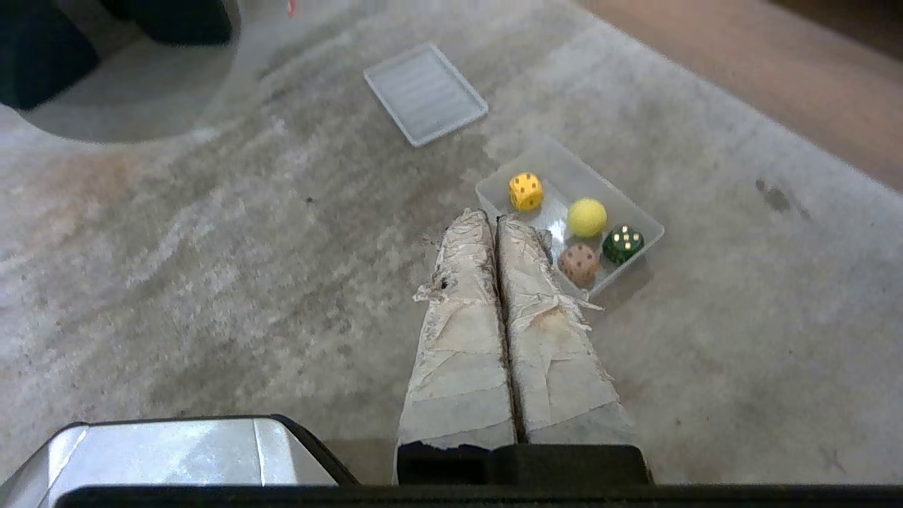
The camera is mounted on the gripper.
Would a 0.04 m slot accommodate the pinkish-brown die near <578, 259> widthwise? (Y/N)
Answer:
N
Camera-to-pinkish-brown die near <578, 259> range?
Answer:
Estimated at 0.720 m.
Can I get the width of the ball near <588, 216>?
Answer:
I'd say 0.064 m.
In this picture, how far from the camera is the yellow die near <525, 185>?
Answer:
I'd estimate 0.798 m.
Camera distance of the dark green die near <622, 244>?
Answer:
About 0.726 m from the camera.
